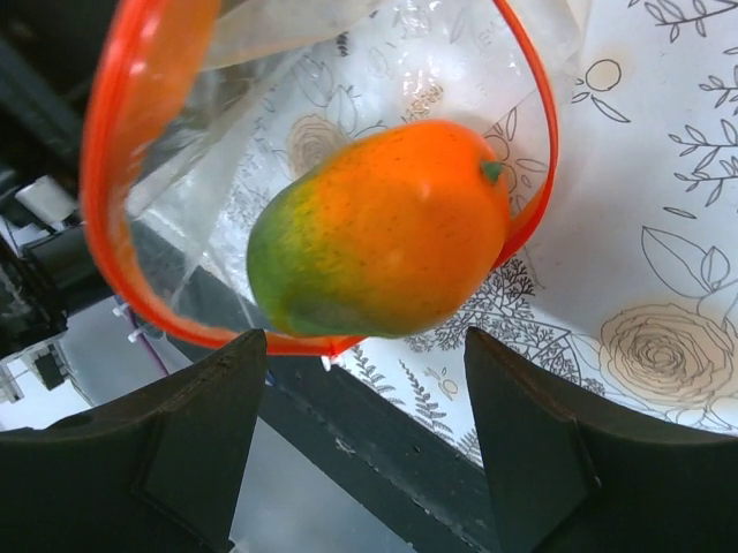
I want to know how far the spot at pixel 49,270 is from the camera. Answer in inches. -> Approx. 12.5 in
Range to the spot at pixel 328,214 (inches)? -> Approx. 5.0 in
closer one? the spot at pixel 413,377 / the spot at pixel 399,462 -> The spot at pixel 413,377
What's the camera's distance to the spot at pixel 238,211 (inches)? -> Approx. 9.8 in
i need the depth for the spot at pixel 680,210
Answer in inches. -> Approx. 4.8 in
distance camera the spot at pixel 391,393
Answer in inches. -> Approx. 9.4 in
